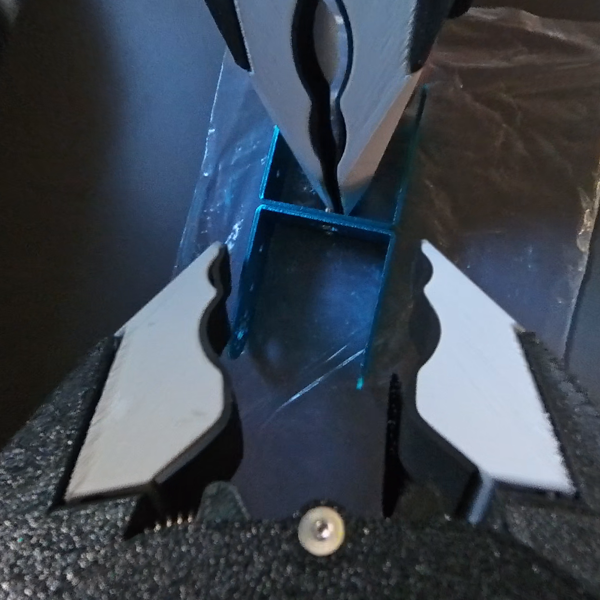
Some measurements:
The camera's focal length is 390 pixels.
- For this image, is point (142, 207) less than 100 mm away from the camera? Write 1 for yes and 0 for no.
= 0
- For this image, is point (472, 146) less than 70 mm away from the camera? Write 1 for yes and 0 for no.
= 0
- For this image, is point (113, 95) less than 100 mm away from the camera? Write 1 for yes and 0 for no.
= 0
